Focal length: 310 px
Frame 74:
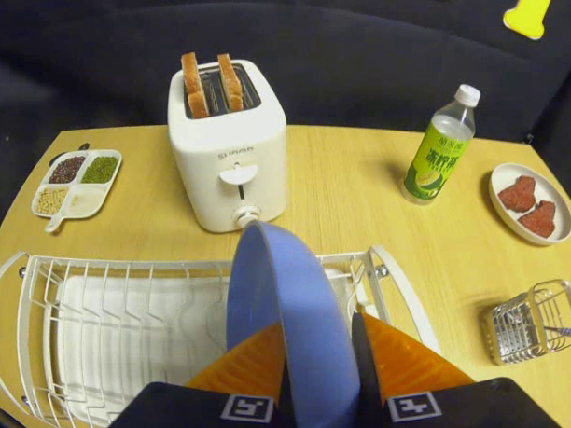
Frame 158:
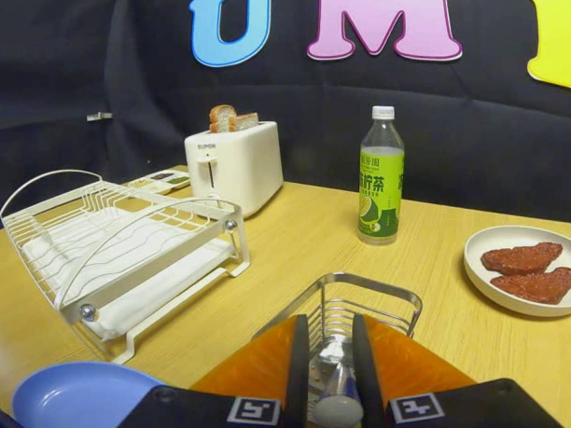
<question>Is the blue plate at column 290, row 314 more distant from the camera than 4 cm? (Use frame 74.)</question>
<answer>yes</answer>
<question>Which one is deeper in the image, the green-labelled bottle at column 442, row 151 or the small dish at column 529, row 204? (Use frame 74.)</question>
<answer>It's the small dish.</answer>
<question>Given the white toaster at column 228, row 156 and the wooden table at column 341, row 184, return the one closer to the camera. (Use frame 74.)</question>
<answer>It looks like the white toaster is nearer.</answer>
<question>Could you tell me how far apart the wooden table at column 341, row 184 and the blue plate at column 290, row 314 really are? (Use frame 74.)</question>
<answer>Approximately 38.6 cm.</answer>
